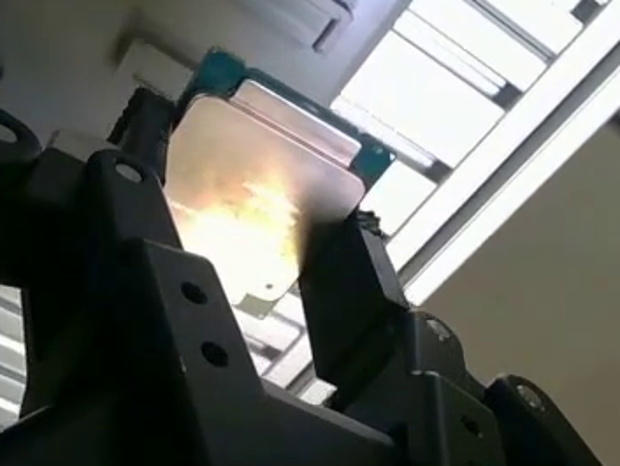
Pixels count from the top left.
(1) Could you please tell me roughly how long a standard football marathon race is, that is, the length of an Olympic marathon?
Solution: About 42.2 kilometres.
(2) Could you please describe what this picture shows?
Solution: A black robotic gripper is holding a flat, shiny metallic piece with a green edge beneath a ceiling with bright lights.
(3) how far pixel (432, 222) from the cpu located at (255, 182)
Solution: 17.9 centimetres
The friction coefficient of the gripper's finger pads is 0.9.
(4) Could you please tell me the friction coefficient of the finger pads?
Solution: 0.9
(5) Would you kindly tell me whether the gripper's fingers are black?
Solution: Yes, the gripper's fingers are black.
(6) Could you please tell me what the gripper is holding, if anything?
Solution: A flat metallic piece with green edges.
